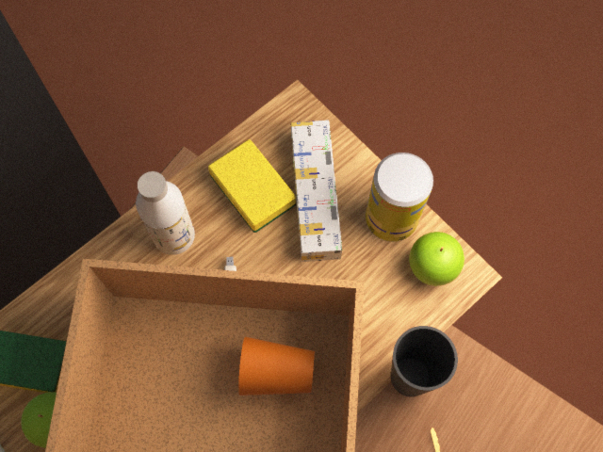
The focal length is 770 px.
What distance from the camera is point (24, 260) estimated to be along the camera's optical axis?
1502mm

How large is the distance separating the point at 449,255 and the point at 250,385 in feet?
0.888

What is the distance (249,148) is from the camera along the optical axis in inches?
38.23

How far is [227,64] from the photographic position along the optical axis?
1.955m

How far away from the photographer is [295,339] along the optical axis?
0.910 meters

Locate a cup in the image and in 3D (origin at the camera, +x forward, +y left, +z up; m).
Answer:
(274, 368), at (0.837, 0.029, -0.155)

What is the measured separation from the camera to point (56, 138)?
1.354 meters

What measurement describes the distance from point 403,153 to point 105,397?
0.438 meters

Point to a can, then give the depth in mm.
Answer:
(398,196), 846 mm

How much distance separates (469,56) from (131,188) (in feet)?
2.985

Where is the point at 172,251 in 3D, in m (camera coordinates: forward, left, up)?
(0.939, 0.156, -0.032)

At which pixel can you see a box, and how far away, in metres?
[316, 191], 0.942 metres

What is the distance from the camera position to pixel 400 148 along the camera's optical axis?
187.2 centimetres

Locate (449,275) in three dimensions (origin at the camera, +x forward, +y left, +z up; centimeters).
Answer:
(89.4, -17.2, -5.7)

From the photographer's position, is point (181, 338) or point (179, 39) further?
point (179, 39)

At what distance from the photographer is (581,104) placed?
6.291 feet

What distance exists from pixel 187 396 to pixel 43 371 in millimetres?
164

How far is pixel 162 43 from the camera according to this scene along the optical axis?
1977 mm

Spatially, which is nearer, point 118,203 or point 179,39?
point 118,203

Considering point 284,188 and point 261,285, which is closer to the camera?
point 261,285
